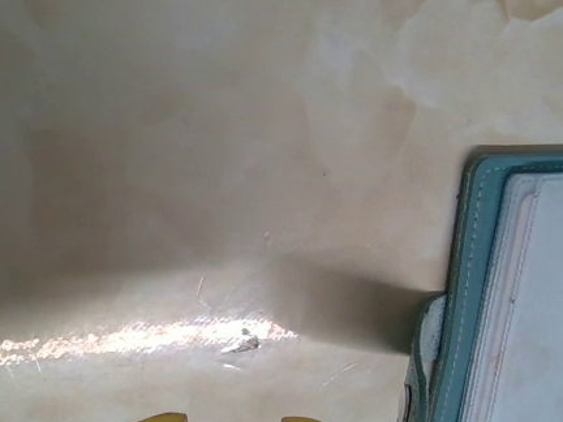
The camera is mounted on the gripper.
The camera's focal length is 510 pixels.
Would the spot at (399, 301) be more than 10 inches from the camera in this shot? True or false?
False
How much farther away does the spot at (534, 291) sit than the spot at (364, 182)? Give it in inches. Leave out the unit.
0.9
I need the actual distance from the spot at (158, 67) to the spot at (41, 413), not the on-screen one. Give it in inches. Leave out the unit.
3.4
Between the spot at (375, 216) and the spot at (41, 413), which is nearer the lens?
spot at (41, 413)
